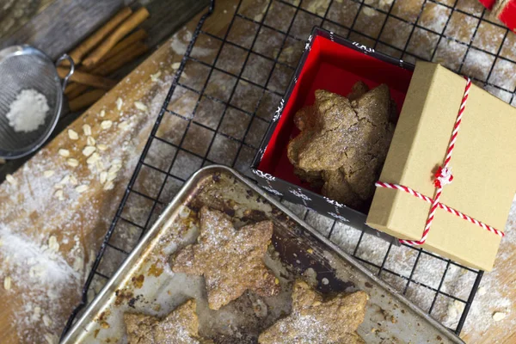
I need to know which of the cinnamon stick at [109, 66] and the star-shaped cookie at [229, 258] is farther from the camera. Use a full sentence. When the cinnamon stick at [109, 66] and the star-shaped cookie at [229, 258] are compared by camera distance, the farther is the cinnamon stick.
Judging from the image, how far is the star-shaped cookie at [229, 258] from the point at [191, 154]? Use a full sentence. The estimated distance from the point at [191, 154] to the star-shaped cookie at [229, 258] is 0.089 m.
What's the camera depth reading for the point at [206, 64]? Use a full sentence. The point at [206, 64] is at a depth of 0.587 m.
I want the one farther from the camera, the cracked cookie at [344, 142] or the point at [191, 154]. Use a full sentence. For the cracked cookie at [344, 142] versus the point at [191, 154], the deeper object is the point at [191, 154].
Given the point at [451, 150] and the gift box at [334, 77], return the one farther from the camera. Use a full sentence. As for the point at [451, 150] and the gift box at [334, 77], the farther away is the gift box at [334, 77].
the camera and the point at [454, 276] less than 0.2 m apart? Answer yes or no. No
